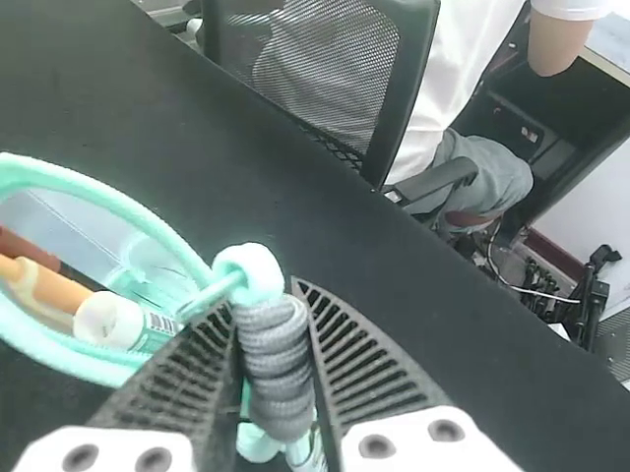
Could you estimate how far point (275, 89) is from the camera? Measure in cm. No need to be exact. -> 69 centimeters
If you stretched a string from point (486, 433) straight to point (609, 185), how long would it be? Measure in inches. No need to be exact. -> 48 inches
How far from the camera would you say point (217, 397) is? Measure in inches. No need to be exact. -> 4 inches
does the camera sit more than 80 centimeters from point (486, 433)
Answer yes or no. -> no
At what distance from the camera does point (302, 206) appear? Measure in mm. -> 454 millimeters
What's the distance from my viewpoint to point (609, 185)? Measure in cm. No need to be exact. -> 129 centimeters
